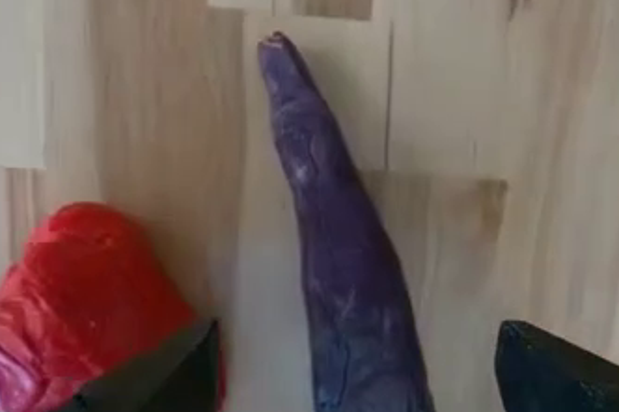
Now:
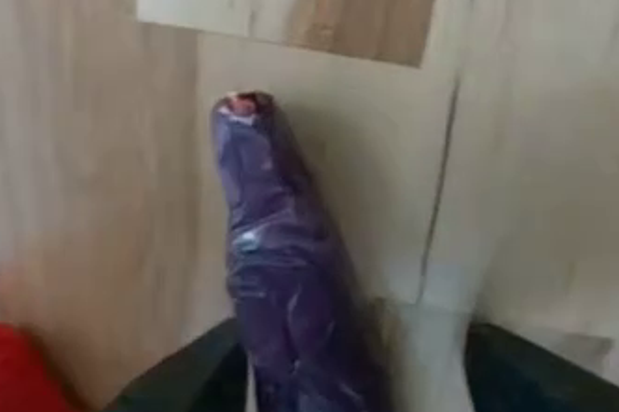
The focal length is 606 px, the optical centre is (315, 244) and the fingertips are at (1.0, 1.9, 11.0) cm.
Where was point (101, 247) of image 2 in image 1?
[183, 153]
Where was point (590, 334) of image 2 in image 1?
[492, 178]
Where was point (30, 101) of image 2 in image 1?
[141, 64]
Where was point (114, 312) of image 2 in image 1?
[191, 197]
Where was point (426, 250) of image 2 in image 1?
[386, 138]
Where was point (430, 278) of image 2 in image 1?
[391, 155]
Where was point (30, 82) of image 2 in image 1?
[142, 52]
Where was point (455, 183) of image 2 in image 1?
[398, 90]
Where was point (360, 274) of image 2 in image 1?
[351, 152]
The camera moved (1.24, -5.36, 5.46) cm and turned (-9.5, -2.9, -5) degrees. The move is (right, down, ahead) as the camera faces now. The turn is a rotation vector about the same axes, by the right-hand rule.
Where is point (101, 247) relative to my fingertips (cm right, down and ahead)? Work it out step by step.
Same point in image 1: (183, 153)
Lens distortion: small
With the camera's turn undone = (183, 153) rotated by (9.5, 2.9, 5) degrees = (223, 38)
Disparity in y = 38 - 247 = -209 px
Pixels from centre = 38 - 244 = -206 px
Depth = (focal length * move down - pixels from centre * move ahead) / disparity = (606 * (-5.36) - (-206) * 5.46) / (-209) = (-3248.16 - (-1124.76)) / (-209) = -2123.4 / (-209) = 10.2 cm
Right of the camera = (x - centre x) * depth / focal length = (101 - 315) * 10.2 / 606 = -3.6 cm
Down from the camera = (y - centre y) * depth / focal length = (247 - 244) * 10.2 / 606 = 0.1 cm
Offset = (right, down, depth) - fingertips = (-3.6, 0.1, 10.2) - (1.0, 1.9, 11.0) = (-4.6, -1.8, -0.8) cm
Would closing now pinch that exact spot? no
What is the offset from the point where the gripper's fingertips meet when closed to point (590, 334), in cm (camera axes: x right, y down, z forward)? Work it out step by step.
Same point in image 1: (492, 178)
Lens distortion: small
With the camera's turn undone = (492, 178) rotated by (9.5, 2.9, 5) degrees = (542, 90)
Disparity in y = 90 - 334 = -244 px
Pixels from centre = 90 - 244 = -154 px
Depth = (focal length * move down - pixels from centre * move ahead) / disparity = (606 * (-5.36) - (-154) * 5.46) / (-244) = (-3248.16 - (-840.84)) / (-244) = -2407.32 / (-244) = 9.9 cm
Right of the camera = (x - centre x) * depth / focal length = (590 - 315) * 9.9 / 606 = 4.5 cm
Down from the camera = (y - centre y) * depth / focal length = (334 - 244) * 9.9 / 606 = 1.5 cm
Offset = (right, down, depth) - fingertips = (4.5, 1.5, 9.9) - (1.0, 1.9, 11.0) = (3.5, -0.4, -1.1) cm
Would closing now pinch that exact spot? maybe
